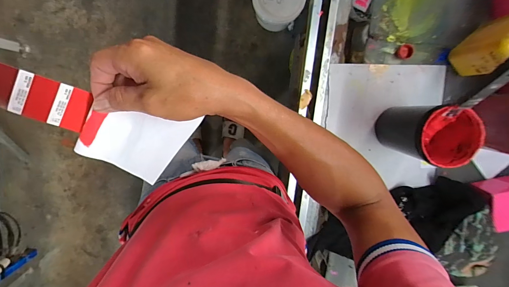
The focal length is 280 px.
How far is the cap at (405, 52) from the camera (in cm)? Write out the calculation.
Edge pixels: (396, 52), (414, 51)
True size ≈ 3.8 cm
Size in pixels = √((414 − 396)² + (52 − 51)²) = 18 px
Distance = focal length × true size / size in pixels = 280 × 3.8 / 18 = 59.1 cm
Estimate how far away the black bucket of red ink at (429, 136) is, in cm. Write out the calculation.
Edge pixels: (375, 134), (485, 134)
True size ≈ 20.7 cm
Size in pixels = 485 − 375 = 110 px
Distance = focal length × true size / size in pixels = 280 × 20.7 / 110 = 52.7 cm
